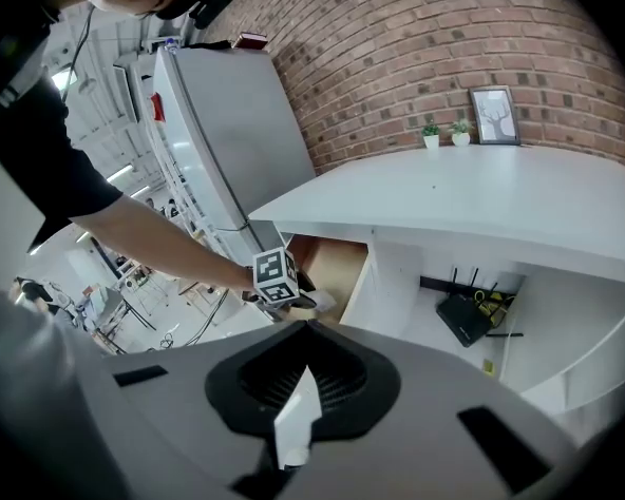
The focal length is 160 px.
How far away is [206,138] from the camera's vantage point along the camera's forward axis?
17.52 inches

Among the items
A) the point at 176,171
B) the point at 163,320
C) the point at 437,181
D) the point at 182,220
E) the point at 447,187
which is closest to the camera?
the point at 447,187

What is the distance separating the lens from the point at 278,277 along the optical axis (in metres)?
0.28

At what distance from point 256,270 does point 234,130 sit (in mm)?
600

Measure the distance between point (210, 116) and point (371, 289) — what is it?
2.578ft

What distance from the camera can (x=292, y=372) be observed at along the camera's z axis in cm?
8.0

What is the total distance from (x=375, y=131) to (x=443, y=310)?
3.254ft

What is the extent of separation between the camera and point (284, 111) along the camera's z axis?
0.65 m

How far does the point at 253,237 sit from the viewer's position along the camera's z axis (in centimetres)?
66.7

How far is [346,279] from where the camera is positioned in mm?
467

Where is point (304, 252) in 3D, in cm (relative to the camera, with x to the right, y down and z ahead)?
(-2.9, 1.0, 58.8)

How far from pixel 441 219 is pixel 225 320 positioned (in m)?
1.76

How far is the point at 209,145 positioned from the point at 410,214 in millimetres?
667

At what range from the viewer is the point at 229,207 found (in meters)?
0.57

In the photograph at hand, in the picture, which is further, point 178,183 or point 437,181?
point 178,183

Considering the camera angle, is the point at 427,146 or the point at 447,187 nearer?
the point at 447,187

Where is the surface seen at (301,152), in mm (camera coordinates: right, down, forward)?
(-56, -525, 778)

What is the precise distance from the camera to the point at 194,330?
1.40m

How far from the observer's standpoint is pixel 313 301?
402 millimetres

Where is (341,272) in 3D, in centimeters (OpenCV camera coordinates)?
(8.9, 6.9, 48.5)

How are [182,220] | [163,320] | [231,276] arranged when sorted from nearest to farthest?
[231,276]
[182,220]
[163,320]

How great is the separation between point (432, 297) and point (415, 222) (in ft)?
3.19

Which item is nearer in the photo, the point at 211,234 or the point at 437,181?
the point at 437,181
